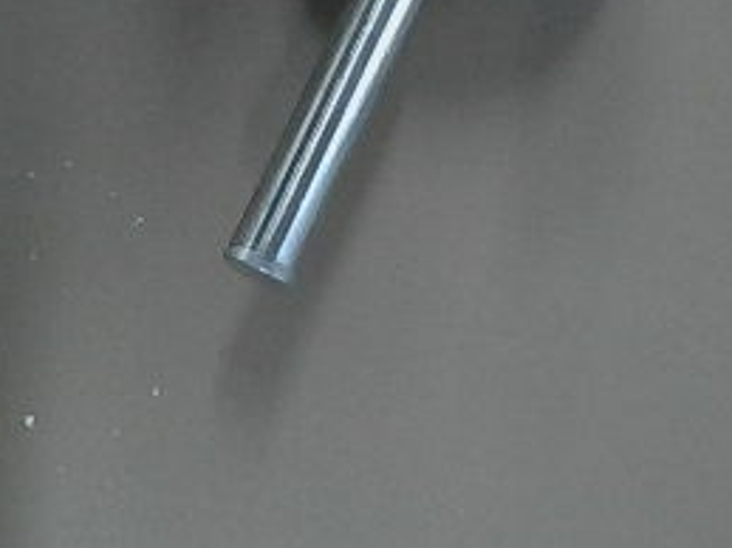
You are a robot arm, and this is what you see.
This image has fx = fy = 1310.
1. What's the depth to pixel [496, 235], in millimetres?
384 mm
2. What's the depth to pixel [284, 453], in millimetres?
375 mm
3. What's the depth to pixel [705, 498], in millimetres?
389 mm
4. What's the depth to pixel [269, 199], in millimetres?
321 mm
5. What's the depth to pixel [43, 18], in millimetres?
371 mm
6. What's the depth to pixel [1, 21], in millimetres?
370 mm
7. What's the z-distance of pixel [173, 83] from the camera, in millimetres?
375 mm
